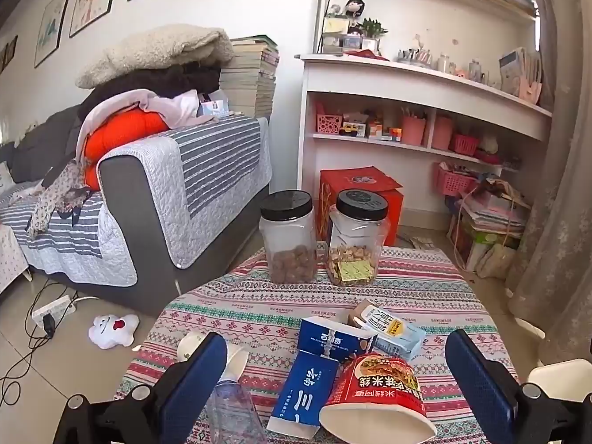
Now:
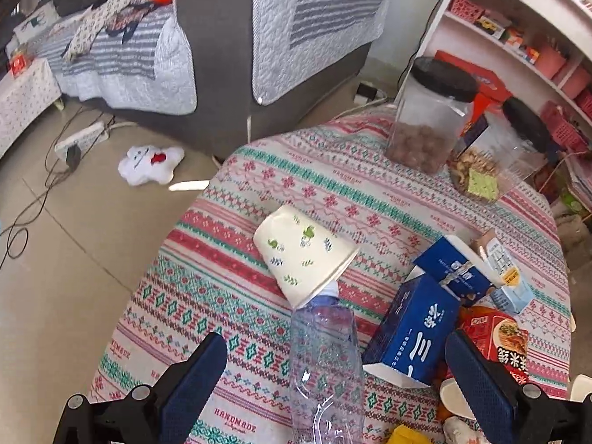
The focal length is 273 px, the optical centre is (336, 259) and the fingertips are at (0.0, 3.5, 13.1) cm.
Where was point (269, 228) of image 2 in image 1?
[183, 348]
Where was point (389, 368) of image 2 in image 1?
[278, 419]
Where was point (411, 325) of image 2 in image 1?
[292, 387]
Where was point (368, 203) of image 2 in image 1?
[259, 319]
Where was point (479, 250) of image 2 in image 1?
[354, 320]
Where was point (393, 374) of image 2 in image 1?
[288, 425]
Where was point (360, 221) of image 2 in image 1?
[254, 333]
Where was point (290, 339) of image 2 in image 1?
[211, 418]
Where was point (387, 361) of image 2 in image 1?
[275, 414]
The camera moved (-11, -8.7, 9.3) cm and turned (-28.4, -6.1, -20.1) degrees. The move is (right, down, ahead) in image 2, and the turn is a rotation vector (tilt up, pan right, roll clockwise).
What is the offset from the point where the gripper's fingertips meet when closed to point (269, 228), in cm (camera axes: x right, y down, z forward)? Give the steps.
In image 1: (183, 348)
Lens distortion: too large to triangulate
Depth by eye ≈ 24.0 cm
Right of the camera ≈ -6.1 cm
Down from the camera ≈ -2.8 cm
From the fingertips = (right, down, depth) - fingertips = (-6.1, -2.8, 24.0) - (0.0, 3.5, 13.1) = (-6.1, -6.3, 10.9) cm
Between the fingers? no
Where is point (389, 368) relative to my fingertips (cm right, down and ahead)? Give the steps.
In image 1: (278, 419)
Lens distortion: too large to triangulate
Depth by eye ≈ 22.0 cm
Right of the camera ≈ 4.6 cm
Down from the camera ≈ 9.5 cm
From the fingertips = (right, down, depth) - fingertips = (4.6, 9.5, 22.0) - (0.0, 3.5, 13.1) = (4.6, 6.0, 8.9) cm
Between the fingers? no
